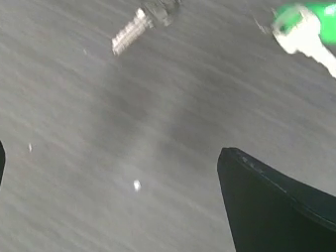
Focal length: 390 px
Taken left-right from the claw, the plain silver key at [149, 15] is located 2.4 centimetres to the right.
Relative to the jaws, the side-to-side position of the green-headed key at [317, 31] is 12.0 centimetres to the right.
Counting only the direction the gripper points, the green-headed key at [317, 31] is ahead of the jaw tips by 9.7 centimetres.
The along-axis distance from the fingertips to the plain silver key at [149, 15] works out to 12.3 centimetres.
